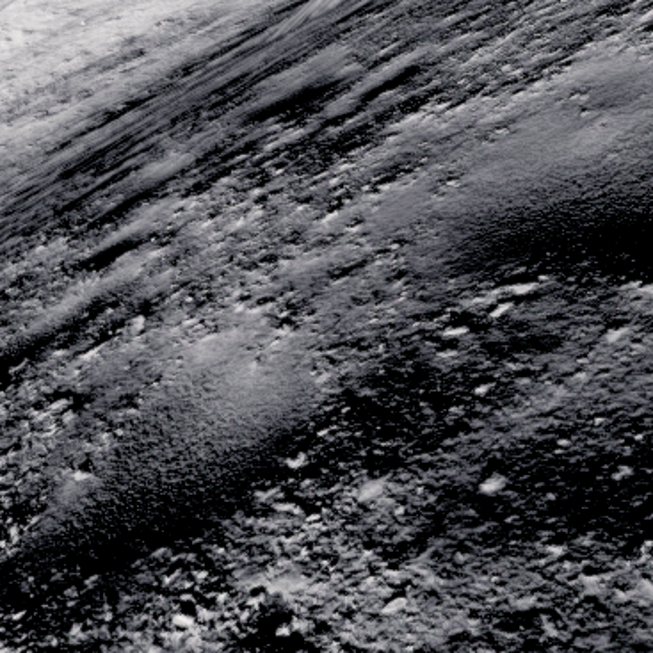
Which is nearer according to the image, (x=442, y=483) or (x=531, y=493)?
(x=531, y=493)

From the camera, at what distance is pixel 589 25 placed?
101 inches

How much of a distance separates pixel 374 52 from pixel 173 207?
208cm

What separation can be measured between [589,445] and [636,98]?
147 cm

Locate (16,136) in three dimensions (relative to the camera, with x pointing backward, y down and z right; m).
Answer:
(-39.04, -12.33, -19.24)

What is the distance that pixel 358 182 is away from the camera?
2.74m

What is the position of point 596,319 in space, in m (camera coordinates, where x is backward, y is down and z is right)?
(-1.24, -0.02, 0.63)

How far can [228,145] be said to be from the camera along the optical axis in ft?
16.2

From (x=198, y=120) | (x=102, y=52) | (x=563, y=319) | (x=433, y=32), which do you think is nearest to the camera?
(x=563, y=319)

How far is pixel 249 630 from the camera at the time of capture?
4.00ft

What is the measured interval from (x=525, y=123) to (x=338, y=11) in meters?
7.12

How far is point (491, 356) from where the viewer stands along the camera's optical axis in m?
1.36

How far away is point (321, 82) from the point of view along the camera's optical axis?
15.8 feet

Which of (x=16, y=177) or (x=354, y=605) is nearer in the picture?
(x=354, y=605)

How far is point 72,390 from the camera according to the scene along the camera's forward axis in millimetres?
2729

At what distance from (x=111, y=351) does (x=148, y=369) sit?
1.56 feet

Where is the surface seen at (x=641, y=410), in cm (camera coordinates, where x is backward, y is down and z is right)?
(-102, 16, 60)

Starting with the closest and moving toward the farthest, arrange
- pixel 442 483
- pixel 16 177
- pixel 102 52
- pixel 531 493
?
pixel 531 493 < pixel 442 483 < pixel 16 177 < pixel 102 52

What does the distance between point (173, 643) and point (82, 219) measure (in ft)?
17.3

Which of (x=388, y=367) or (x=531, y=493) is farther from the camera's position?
(x=388, y=367)

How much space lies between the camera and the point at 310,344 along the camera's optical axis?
1.88 m

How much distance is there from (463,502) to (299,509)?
0.42 meters

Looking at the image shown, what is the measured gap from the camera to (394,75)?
3780 millimetres
